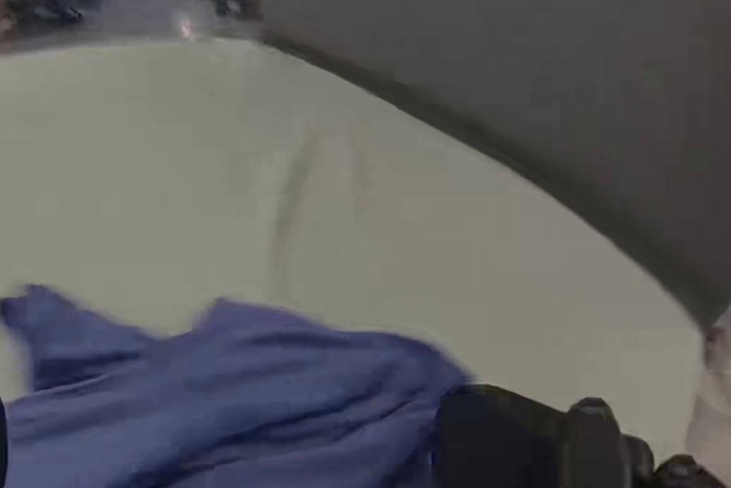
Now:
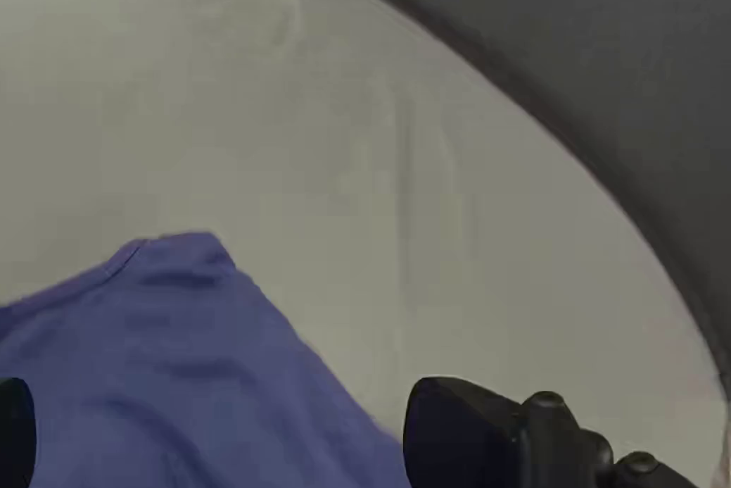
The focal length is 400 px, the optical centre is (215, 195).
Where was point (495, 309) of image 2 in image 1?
[379, 231]
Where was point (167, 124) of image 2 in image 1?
[139, 143]
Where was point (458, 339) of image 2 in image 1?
[340, 244]
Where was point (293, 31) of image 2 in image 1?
[241, 90]
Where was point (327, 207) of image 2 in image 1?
[243, 178]
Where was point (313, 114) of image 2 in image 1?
[244, 134]
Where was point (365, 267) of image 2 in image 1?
[266, 206]
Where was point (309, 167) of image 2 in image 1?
[235, 160]
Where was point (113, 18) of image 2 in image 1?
[107, 89]
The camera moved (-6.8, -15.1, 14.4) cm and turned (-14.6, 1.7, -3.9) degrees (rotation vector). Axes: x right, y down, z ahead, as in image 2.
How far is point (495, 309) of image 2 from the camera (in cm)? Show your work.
Same point in image 1: (379, 231)
Lens distortion: too large to triangulate
Estimated depth ≈ 27.5 cm
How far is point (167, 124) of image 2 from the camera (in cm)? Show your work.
Same point in image 1: (139, 143)
Lens distortion: small
Without the rotation = (139, 143) rotated by (14.6, -1.7, 3.9) degrees = (128, 27)
Parallax in y = 27 − 124 = -97 px
Pixels from centre = 27 − 195 = -168 px
Depth = (focal length × move down − pixels from centre × move ahead) / parallax = (400 × (-15.1) − (-168) × 14.4) / (-97) = (-6040 − (-2419.2)) / (-97) = -3620.8 / (-97) = 37.3 cm
